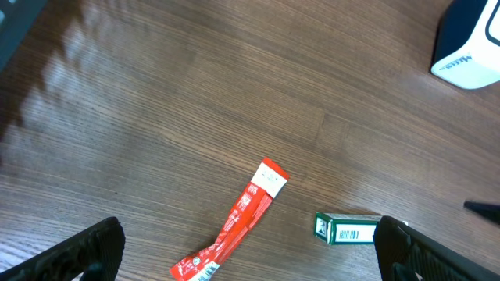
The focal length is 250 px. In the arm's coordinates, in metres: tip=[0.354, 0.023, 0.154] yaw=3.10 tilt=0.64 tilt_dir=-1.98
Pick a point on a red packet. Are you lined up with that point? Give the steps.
Red packet: at (195, 268)
Spot straight below the gripper: (206, 196)
Error right in the picture: about -0.008 m
Error up in the picture: about -0.067 m
Picture right, in the arm's axes = (cos(yaw), sin(yaw)) = (cos(3.10), sin(3.10)) = (-0.999, 0.042)
Picture up, in the arm's axes = (-sin(yaw), cos(yaw)) = (-0.042, -0.999)
Move = error right * picture right + error up * picture up = -0.008 * (-0.999, 0.042) + (-0.067) * (-0.042, -0.999) = (0.011, 0.067) m
Goal = tip + move = (0.354, 0.023) + (0.011, 0.067) = (0.365, 0.090) m
Length of the move = sqrt(0.011^2 + 0.067^2) = 0.068 m
Lined up (within 0.02 m)? 0.068 >= 0.02, so no
